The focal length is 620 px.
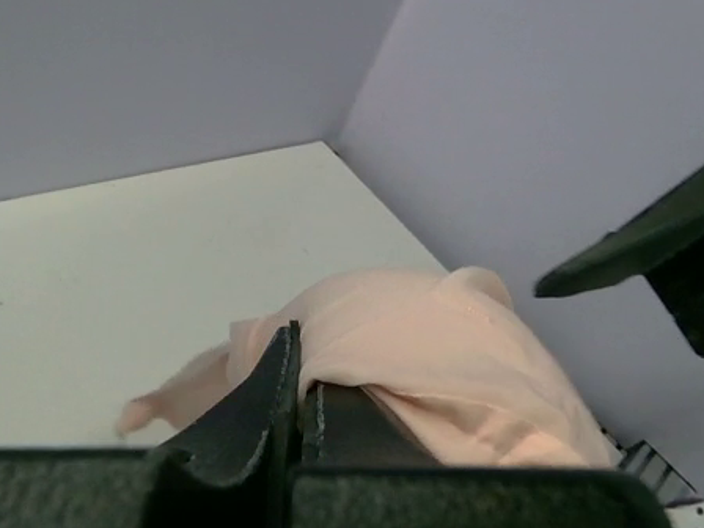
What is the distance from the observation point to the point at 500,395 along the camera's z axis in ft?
0.384

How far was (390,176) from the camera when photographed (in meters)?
1.086

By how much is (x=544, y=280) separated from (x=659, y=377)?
76.9cm

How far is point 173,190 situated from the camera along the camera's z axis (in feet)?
2.842

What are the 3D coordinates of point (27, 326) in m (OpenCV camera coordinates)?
(-0.343, 0.066, 0.637)

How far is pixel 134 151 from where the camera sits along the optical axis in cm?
81.7

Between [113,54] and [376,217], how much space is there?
482mm

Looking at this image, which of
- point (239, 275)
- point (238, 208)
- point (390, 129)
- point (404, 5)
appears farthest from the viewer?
point (390, 129)

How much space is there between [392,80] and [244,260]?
416 mm

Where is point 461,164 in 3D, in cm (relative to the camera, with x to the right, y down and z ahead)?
(17.3, -15.8, 98.4)

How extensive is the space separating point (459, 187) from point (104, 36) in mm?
570

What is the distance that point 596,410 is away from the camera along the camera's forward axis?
945mm

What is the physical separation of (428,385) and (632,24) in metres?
0.793

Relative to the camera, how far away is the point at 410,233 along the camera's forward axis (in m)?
1.090

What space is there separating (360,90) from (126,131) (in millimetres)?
441

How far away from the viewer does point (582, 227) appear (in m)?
0.877

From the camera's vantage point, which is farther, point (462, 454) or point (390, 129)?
point (390, 129)

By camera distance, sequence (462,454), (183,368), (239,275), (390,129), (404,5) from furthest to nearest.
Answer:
1. (390,129)
2. (404,5)
3. (239,275)
4. (183,368)
5. (462,454)

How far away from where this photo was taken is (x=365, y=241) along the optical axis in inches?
37.94

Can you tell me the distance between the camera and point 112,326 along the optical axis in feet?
2.227

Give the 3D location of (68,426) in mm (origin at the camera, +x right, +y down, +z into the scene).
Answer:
(-274, 157, 583)

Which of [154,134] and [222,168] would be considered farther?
[222,168]

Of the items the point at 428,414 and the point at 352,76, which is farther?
the point at 352,76
